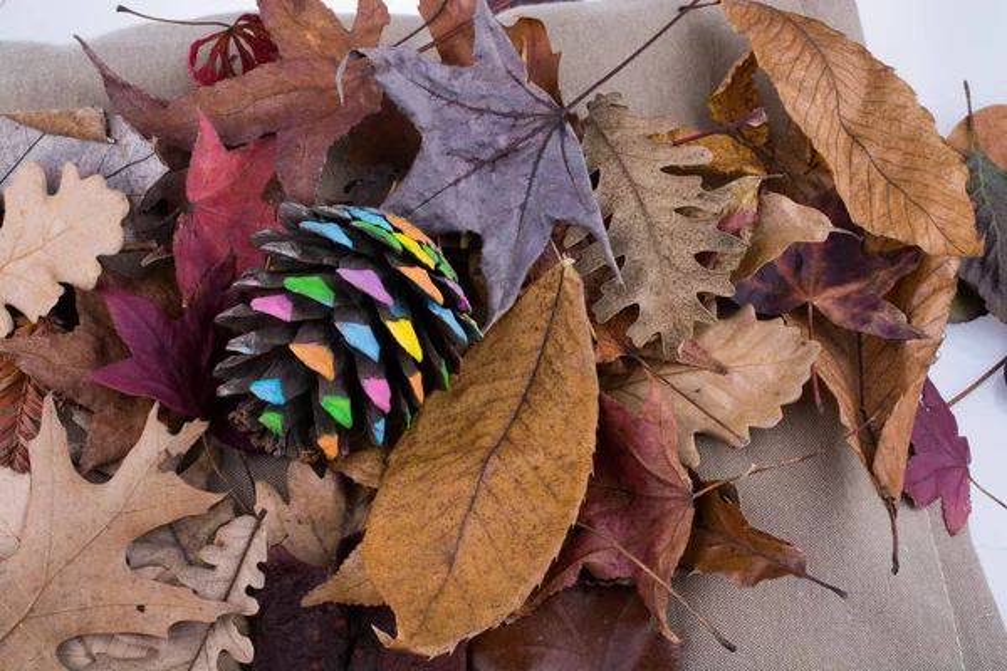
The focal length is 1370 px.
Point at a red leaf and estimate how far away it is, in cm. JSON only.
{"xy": [631, 504], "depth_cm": 37.4}
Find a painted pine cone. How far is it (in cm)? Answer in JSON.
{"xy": [343, 332], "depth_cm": 33.6}
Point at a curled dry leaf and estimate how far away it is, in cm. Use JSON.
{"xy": [487, 475], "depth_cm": 35.1}
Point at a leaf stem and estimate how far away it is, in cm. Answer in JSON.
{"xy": [665, 586], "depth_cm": 35.9}
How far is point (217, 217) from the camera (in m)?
0.38
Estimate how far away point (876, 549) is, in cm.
40.4
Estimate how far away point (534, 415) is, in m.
0.36
